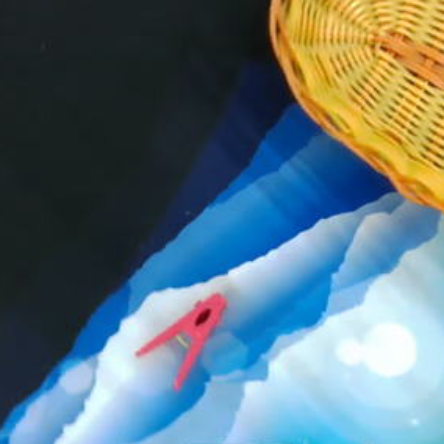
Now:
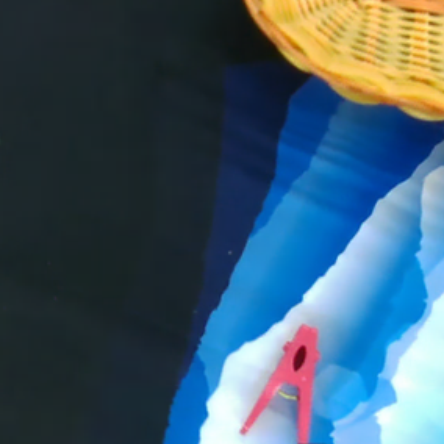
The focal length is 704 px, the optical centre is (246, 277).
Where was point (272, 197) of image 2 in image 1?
[239, 182]
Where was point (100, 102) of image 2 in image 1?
[134, 48]
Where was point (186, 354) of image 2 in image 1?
[121, 278]
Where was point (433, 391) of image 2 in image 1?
[298, 384]
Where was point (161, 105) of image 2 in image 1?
[181, 70]
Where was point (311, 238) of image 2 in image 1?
[255, 227]
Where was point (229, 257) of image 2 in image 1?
[184, 215]
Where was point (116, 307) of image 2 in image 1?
[81, 219]
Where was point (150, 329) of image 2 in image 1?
[101, 247]
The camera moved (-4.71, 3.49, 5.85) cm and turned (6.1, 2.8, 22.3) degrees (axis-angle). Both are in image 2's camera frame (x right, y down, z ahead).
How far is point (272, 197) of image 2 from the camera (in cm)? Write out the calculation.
In image 1: (239, 182)
Lens distortion: small
Corrected for the turn = (239, 182) rotated by (-6.1, -2.8, -22.3) degrees = (185, 272)
Shift in x = 185 - 272 = -87 px
Pixels from centre = 185 - 246 = -61 px
Depth = (focal length * move right - pixels from centre * move ahead) / shift = (704 * (-4.71) - (-61) * 5.85) / (-87) = (-3315.84 - (-356.85)) / (-87) = -2958.99 / (-87) = 34.0 cm
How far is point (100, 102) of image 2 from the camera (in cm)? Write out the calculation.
In image 1: (134, 48)
Lens distortion: small
Corrected for the turn = (134, 48) rotated by (-6.1, -2.8, -22.3) degrees = (39, 189)
Shift in y = 189 - 102 = 87 px
Pixels from centre = 189 - 277 = -88 px
Depth = (focal length * move down - pixels from centre * move ahead) / shift = (704 * 3.49 - (-88) * 5.85) / 87 = (2456.96 - (-514.8)) / 87 = 2971.76 / 87 = 34.2 cm
